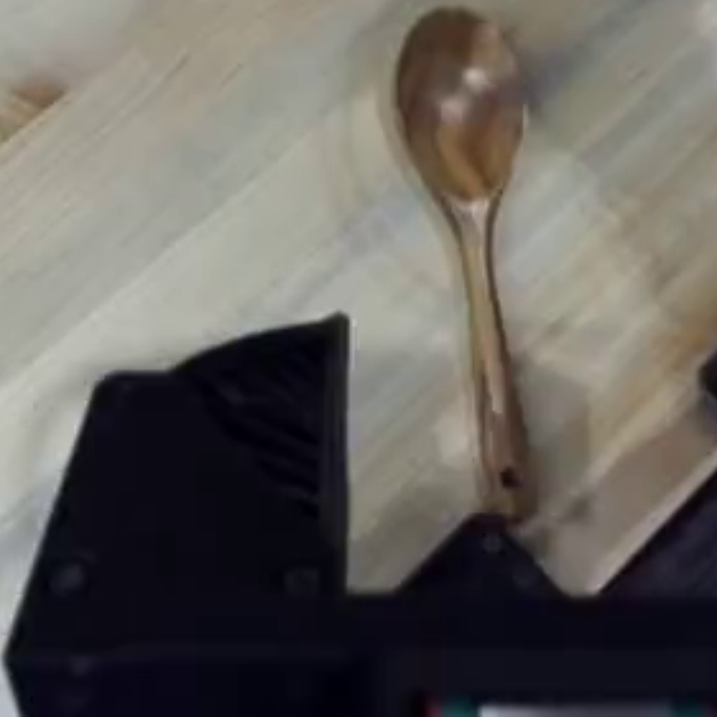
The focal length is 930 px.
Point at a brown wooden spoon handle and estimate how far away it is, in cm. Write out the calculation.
Position in the image: (498, 414)
Edge pixels: (467, 211), (512, 519)
Apparent size = sqrt((512 - 467)**2 + (519 - 211)**2) = 311 px
True size ~ 15.2 cm
Depth = focal length * true size / apparent size = 930 * 15.2 / 311 = 45.5 cm
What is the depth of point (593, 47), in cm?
50.1
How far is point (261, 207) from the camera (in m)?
0.47
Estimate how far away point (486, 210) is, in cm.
46.7
